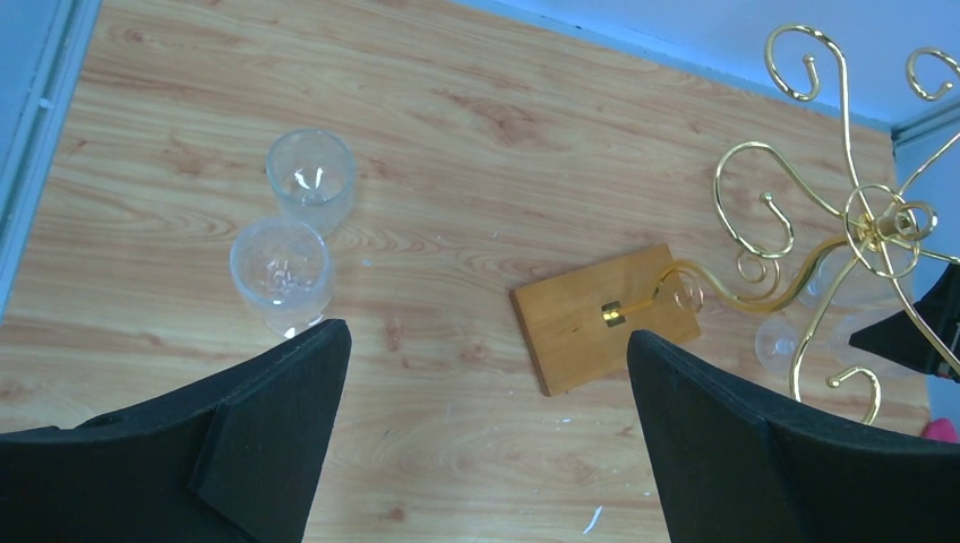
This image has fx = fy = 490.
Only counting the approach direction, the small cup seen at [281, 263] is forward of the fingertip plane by 0.13 metres.
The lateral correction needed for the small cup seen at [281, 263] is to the left.
